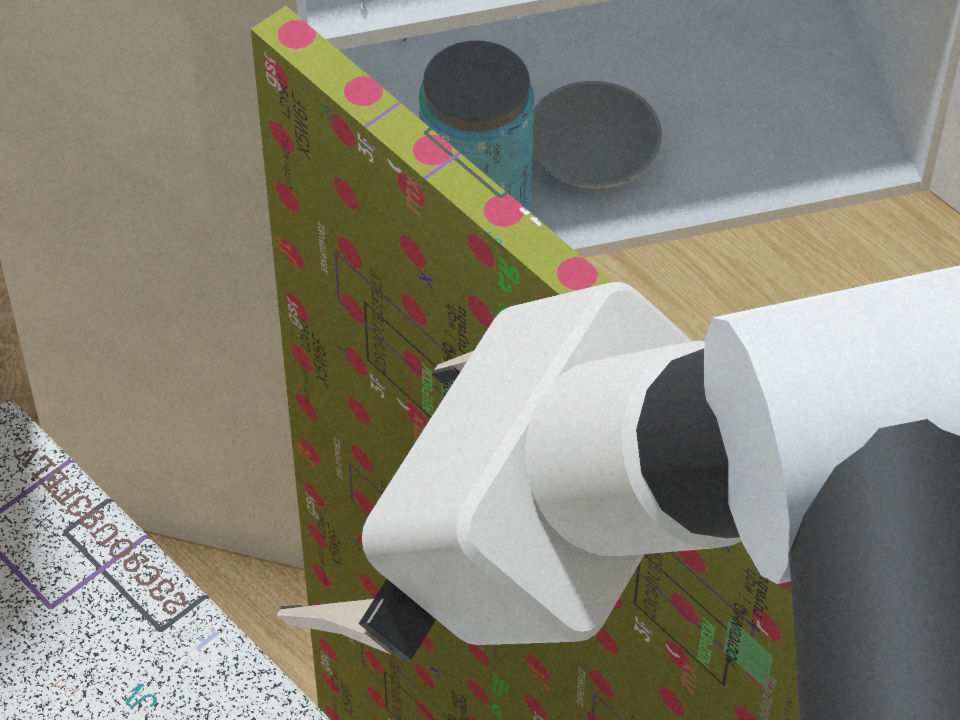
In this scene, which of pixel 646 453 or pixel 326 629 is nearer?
pixel 646 453

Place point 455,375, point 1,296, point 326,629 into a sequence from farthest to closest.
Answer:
1. point 1,296
2. point 455,375
3. point 326,629

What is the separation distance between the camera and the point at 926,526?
0.595m

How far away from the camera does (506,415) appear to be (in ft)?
2.460

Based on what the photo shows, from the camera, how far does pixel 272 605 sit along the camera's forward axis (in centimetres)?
185.8

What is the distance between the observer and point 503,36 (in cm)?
213.7

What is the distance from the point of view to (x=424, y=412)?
4.140ft

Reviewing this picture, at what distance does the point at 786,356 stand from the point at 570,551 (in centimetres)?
14.4

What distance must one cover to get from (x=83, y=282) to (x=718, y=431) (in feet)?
3.389

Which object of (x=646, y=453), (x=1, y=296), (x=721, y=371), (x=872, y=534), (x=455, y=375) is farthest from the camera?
(x=1, y=296)

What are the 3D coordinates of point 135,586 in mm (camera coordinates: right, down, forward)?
(-143, 94, 1116)

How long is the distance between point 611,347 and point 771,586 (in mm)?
350

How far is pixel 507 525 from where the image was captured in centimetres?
73.4

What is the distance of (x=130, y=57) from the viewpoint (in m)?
1.454

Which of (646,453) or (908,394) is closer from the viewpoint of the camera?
(908,394)

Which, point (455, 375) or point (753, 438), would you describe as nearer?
point (753, 438)

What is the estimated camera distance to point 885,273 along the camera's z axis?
2022 mm

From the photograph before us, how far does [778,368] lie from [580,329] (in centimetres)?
14.5

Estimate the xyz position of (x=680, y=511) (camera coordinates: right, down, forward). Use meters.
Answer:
(0.052, 0.039, 0.690)

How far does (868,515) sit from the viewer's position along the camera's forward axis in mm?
599

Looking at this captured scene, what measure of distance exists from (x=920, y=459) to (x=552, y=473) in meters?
0.143

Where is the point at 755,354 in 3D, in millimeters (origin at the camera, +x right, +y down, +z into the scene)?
(64, -1, 619)

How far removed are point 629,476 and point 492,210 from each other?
419mm
